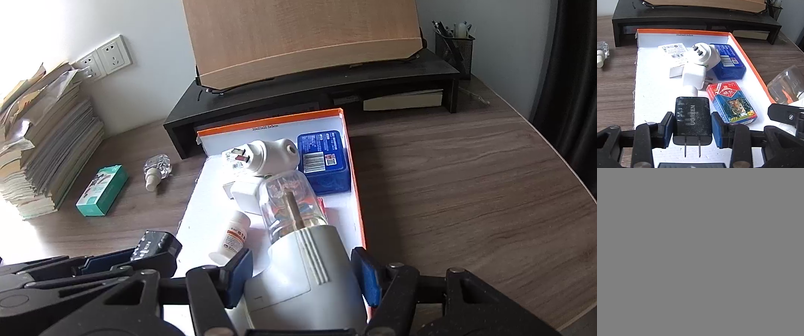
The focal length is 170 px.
Which one is closer up, the black charger at <692, 117> or the blue tin at <728, 61>? Answer in JSON.
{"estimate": "black charger"}
Which one is closer up, pixel <683, 110> or the white adapter at <703, 64>? Answer in JSON.
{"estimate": "pixel <683, 110>"}
Which one is closer up, pixel <786, 53> or the white tray at <657, 101>? Answer in JSON.
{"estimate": "white tray at <657, 101>"}
